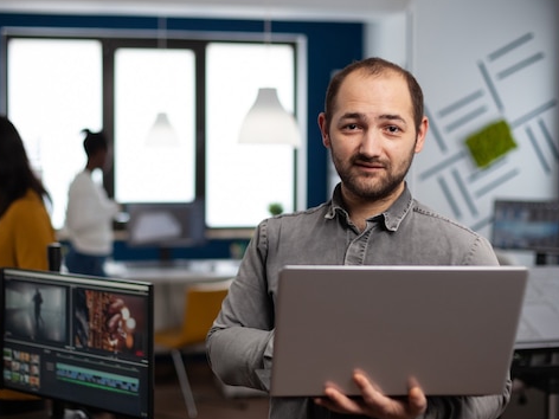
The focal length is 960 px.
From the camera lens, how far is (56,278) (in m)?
2.39

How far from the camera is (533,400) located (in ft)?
17.6

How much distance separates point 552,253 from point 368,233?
173 inches

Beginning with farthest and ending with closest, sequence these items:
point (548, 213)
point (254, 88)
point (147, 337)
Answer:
point (254, 88) > point (548, 213) > point (147, 337)

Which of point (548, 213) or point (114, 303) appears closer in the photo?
point (114, 303)

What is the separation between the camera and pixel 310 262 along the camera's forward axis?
1.72m

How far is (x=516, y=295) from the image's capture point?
56.6 inches

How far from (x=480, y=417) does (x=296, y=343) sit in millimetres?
360

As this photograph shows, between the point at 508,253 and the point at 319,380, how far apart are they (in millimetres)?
4801

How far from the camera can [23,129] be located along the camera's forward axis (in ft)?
24.1

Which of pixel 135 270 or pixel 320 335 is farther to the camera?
pixel 135 270

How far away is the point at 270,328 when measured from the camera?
69.8 inches

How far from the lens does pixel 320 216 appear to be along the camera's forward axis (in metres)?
1.76

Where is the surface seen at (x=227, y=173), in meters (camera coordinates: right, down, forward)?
(-0.42, -0.29, 7.72)

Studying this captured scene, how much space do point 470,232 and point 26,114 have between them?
243 inches

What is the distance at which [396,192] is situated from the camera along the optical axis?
1.70m

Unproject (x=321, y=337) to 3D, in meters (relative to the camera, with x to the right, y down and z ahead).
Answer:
(0.06, 0.19, 1.42)

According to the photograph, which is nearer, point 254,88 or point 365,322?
point 365,322

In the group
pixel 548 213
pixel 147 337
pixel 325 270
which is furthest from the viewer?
pixel 548 213

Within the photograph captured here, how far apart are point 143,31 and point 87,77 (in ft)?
1.88

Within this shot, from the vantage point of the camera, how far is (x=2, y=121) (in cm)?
313

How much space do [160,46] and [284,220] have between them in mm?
5922

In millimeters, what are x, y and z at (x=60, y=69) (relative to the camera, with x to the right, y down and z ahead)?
(-1700, -1092, 7411)
